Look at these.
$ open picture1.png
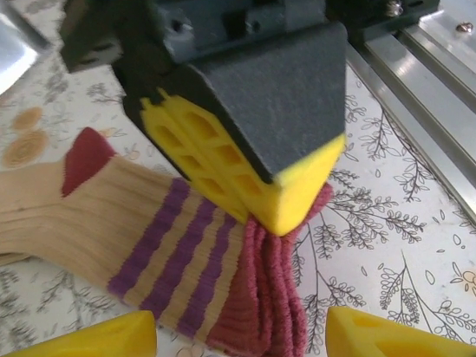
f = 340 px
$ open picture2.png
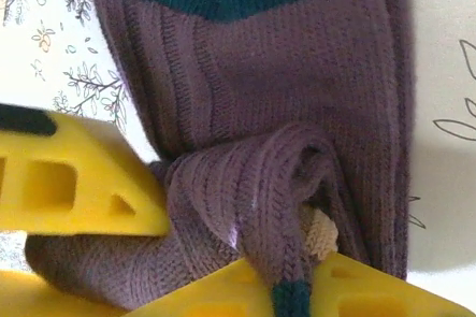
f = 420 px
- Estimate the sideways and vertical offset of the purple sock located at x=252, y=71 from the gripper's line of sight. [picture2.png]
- Left 1.0 cm and up 3.7 cm.
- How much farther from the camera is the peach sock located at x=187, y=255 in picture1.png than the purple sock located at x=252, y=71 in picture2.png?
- 6.6 cm.
